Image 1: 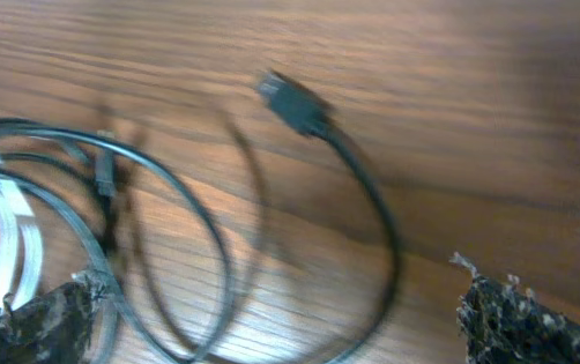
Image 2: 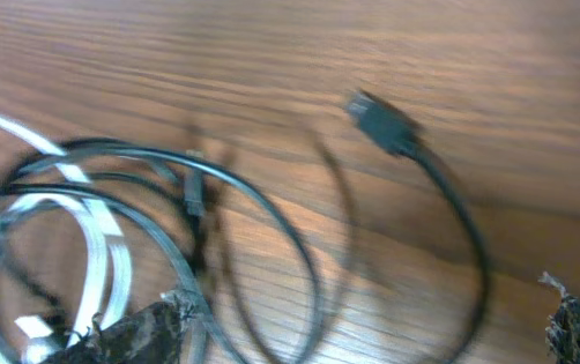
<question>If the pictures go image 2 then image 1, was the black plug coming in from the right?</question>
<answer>yes</answer>
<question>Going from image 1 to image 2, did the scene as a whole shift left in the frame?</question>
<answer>no</answer>
